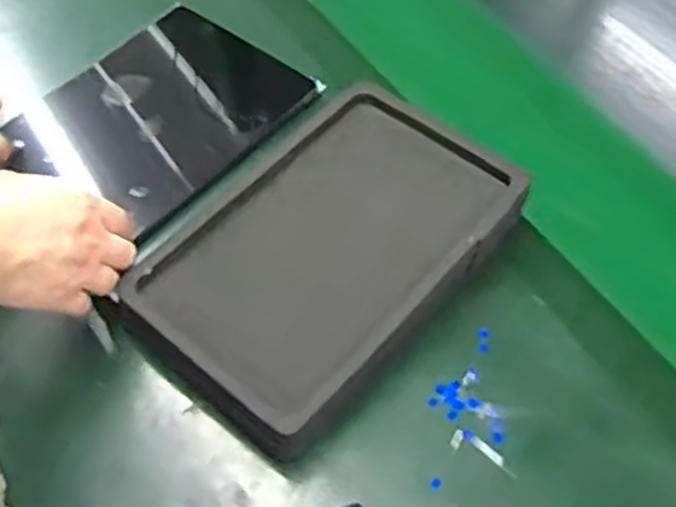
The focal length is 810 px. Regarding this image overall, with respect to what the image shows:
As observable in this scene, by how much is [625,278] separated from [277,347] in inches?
11.75

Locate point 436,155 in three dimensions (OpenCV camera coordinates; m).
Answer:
(0.069, -0.069, 0.569)

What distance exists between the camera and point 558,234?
0.650 metres

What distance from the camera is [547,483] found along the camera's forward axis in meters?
0.476

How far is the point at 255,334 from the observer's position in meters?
0.499

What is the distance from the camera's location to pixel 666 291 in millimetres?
623

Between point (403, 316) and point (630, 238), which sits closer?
point (403, 316)

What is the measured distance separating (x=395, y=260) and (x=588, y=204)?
0.213 meters

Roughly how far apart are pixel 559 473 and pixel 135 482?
25.2 cm

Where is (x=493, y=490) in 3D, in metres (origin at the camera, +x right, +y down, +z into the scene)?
(0.091, 0.139, 0.478)

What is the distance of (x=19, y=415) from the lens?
51.1 centimetres

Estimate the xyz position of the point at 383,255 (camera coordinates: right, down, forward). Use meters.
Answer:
(0.029, 0.001, 0.524)

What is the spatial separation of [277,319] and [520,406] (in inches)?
6.30

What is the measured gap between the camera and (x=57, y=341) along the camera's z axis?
1.768 feet

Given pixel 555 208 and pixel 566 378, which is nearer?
pixel 566 378

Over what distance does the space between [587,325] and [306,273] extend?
0.189 meters

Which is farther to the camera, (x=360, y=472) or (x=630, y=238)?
(x=630, y=238)

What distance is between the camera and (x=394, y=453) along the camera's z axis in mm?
495

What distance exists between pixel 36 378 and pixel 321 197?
22.4 cm

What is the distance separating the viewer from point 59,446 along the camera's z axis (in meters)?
0.501

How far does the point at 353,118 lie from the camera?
0.592 metres
